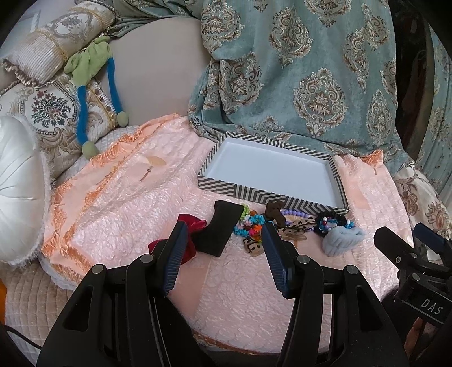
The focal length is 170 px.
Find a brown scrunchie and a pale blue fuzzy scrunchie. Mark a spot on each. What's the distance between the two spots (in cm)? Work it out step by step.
Brown scrunchie: at (275, 212), depth ≈ 28.2 cm
Pale blue fuzzy scrunchie: at (343, 240), depth ≈ 22.6 cm
Offset across the image ≈ 11.8 cm
Depth offset = 28.2 - 22.6 = 5.6 cm
Distance = √(offset across the image² + depth offset²) = √(11.8² + 5.6²) = 13.1 cm
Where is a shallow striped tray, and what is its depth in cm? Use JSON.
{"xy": [243, 192], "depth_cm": 33.3}
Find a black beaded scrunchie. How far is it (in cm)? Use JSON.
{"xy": [331, 223], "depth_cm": 28.8}
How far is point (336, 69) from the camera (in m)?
0.423
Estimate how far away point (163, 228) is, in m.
0.282
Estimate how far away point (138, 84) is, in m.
0.612
